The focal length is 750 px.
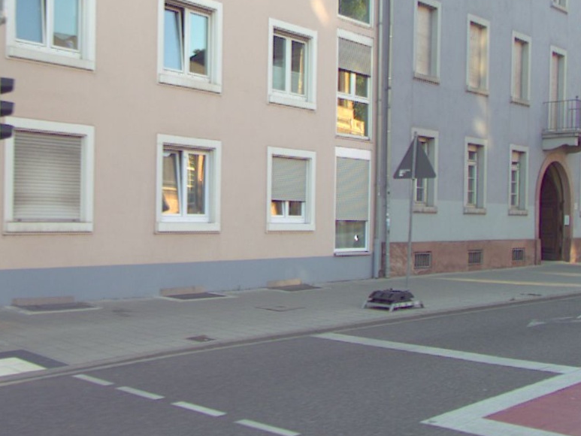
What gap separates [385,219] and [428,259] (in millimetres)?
2409

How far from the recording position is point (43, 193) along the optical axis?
11.4 meters

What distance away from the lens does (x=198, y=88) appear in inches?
557

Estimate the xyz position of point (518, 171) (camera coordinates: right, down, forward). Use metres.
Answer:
(7.09, -1.47, 26.50)

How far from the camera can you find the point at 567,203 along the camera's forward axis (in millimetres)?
29299

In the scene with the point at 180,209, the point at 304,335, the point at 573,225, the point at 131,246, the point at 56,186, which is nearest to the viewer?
the point at 304,335

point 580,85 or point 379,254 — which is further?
point 580,85

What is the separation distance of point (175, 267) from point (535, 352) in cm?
647

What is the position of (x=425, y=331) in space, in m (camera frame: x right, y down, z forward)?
(1.75, 1.48, 10.82)

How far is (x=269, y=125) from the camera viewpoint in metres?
15.9

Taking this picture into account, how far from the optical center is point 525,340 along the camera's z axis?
34.5ft

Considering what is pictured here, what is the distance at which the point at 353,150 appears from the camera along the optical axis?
727 inches

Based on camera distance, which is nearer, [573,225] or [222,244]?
[222,244]

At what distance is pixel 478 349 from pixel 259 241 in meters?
6.92

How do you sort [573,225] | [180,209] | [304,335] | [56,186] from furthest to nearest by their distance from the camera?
[573,225], [180,209], [56,186], [304,335]

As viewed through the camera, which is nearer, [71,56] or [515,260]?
[71,56]

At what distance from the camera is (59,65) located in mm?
11508

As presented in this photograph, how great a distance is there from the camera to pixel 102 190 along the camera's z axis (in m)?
12.3

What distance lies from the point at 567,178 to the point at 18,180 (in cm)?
2269

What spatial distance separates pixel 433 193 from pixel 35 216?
1294 cm

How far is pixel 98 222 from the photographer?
12241mm

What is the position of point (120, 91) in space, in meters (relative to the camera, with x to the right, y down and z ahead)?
(-2.90, -2.11, 12.59)

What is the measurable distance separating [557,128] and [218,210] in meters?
15.9
